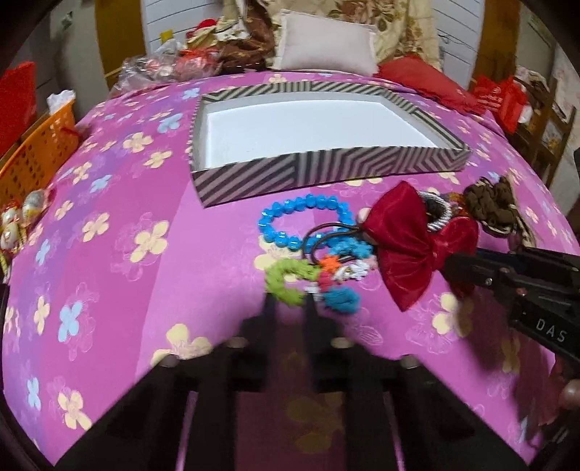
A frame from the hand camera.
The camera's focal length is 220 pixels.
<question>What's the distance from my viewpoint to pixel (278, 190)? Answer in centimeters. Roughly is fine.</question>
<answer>18 centimeters</answer>
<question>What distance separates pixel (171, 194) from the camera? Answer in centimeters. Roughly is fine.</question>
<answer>19 centimeters</answer>
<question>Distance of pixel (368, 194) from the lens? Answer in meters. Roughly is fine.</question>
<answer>0.19 meters</answer>
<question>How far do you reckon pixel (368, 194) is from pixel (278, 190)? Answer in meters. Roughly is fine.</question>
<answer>0.08 meters</answer>
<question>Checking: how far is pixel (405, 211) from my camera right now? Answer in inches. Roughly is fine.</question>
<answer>5 inches</answer>
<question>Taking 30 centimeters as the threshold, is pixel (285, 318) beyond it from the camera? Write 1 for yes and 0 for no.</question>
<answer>0</answer>
